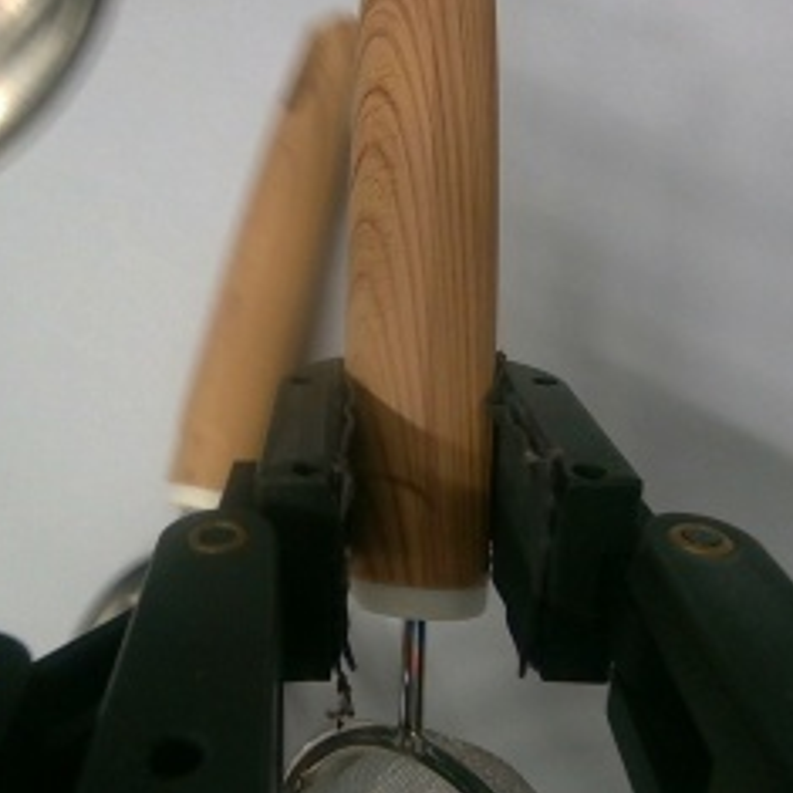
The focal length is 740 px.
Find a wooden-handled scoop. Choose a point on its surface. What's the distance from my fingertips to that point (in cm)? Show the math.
Where the fingertips would meet: pixel (400, 433), depth ≈ 11.2 cm
Wooden-handled scoop: pixel (420, 325), depth ≈ 9.5 cm
Forward = object depth - fingertip depth = 9.5 - 11.2 = -1.7 cm
Right of the fingertips ≈ 0.1 cm
Down from the fingertips ≈ -1.5 cm
Total distance = √(forward² + right² + down²) = √((-1.7)² + 0.1² + (-1.5)²) = 2.3 cm
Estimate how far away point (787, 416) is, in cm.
13.9
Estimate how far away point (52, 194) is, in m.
0.207
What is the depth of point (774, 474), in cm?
13.7
